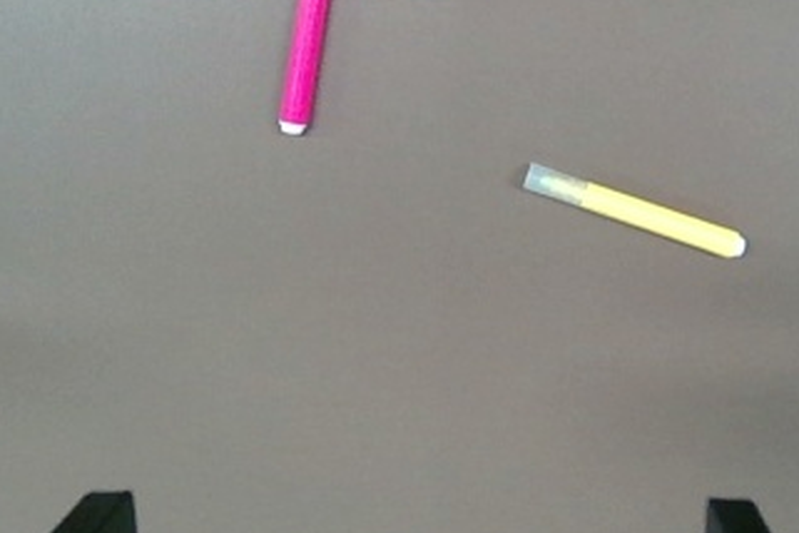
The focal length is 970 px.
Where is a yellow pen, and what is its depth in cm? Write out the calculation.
Position in the image: (543, 180)
Opposite edges: (526, 174), (743, 249)
Apparent span = √((743 − 526)² + (249 − 174)²) = 230 px
Real span ≈ 13.3 cm
Distance = focal length × real span / apparent span = 970 × 13.3 / 230 = 56.1 cm
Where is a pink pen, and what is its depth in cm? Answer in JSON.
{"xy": [304, 56], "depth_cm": 54.8}
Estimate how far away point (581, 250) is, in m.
0.569
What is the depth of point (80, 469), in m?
0.587
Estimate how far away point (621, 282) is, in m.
0.571
